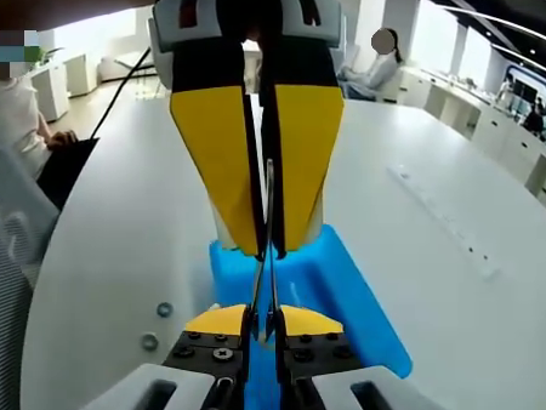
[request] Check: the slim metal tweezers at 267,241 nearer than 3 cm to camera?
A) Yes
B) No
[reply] B
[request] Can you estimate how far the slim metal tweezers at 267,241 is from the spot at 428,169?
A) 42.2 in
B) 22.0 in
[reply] B
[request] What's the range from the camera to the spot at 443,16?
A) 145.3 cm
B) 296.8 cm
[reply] B
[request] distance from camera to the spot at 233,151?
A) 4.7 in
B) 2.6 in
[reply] B
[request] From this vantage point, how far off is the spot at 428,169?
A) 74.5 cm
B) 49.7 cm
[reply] B
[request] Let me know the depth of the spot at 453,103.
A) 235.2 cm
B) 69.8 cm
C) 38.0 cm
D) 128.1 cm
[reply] A
